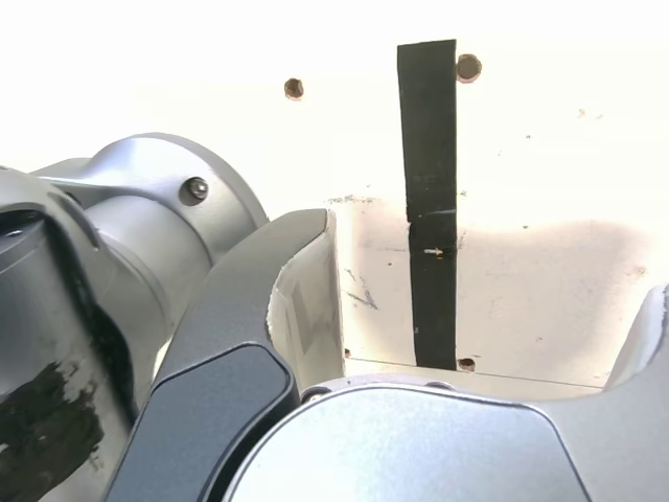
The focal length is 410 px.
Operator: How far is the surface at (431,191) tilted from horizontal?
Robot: 0 deg.
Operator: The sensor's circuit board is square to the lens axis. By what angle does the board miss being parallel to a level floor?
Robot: 34 deg.
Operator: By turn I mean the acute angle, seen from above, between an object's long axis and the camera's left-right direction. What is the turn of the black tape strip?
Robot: 82 deg.
